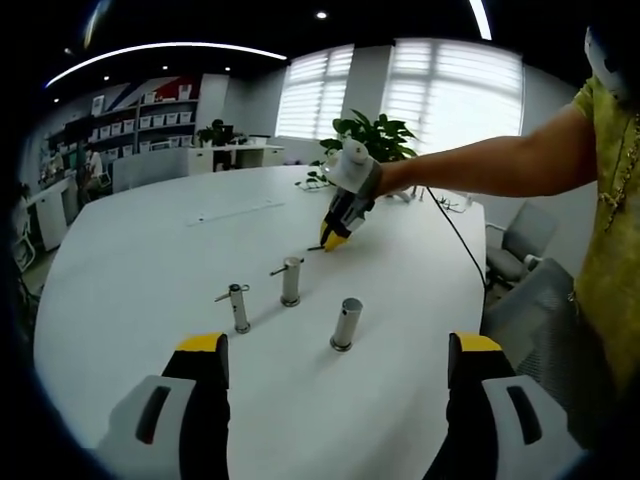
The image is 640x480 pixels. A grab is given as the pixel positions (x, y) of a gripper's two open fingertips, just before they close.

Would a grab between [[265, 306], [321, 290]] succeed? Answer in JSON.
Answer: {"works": false, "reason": "misses"}

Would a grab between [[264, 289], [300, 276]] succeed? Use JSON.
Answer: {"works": true}

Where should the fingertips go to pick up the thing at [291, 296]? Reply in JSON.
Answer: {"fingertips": [[267, 277], [315, 283]]}

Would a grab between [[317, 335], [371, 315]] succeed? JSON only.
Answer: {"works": true}

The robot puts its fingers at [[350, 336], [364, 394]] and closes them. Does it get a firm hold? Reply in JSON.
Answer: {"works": false, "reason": "misses"}

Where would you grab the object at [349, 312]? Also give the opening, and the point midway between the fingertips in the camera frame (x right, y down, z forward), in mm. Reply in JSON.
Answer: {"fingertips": [[327, 319], [365, 330]], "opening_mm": 41, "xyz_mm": [12, 84, 207]}

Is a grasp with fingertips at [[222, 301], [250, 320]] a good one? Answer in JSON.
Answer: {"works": true}

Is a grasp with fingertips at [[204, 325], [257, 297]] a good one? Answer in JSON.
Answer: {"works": true}

